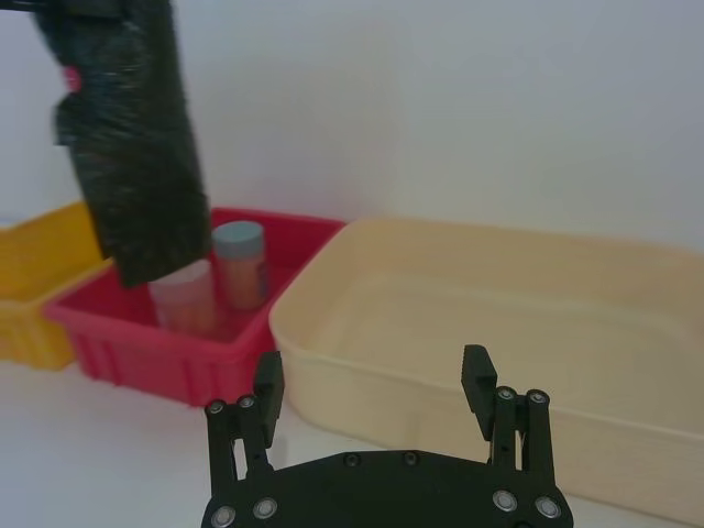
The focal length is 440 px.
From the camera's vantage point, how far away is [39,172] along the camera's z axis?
0.627 meters

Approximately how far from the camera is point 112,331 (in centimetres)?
31.0

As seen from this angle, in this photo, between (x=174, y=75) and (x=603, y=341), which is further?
(x=603, y=341)

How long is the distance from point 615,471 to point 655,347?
8.28 inches

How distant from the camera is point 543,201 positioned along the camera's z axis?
0.438 metres

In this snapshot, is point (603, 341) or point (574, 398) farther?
point (603, 341)

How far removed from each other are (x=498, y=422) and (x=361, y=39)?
1.294 ft

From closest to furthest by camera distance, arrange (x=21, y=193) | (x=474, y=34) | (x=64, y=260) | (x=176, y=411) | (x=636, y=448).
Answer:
(x=636, y=448) → (x=176, y=411) → (x=474, y=34) → (x=64, y=260) → (x=21, y=193)

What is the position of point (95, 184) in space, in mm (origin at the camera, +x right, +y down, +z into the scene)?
(-100, -31, 168)

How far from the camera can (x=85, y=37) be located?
0.151 meters

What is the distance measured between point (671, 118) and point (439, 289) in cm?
26.6

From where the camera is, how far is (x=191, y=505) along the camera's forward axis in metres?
0.268

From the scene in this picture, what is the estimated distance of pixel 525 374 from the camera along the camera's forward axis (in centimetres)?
37.0

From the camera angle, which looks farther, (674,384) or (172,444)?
(674,384)

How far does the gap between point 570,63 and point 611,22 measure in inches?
1.58

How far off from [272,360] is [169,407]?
225mm

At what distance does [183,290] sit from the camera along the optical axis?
34.6 cm

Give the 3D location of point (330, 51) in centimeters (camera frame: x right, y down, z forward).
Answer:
(-2.2, -21.4, 43.6)

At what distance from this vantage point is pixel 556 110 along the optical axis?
1.312 ft

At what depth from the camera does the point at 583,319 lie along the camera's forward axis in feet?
1.447

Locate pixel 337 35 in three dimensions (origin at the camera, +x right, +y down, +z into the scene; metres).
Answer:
(-0.015, -0.225, 0.427)

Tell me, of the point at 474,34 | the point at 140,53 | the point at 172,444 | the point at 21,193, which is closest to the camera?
the point at 140,53

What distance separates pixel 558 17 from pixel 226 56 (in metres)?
0.331
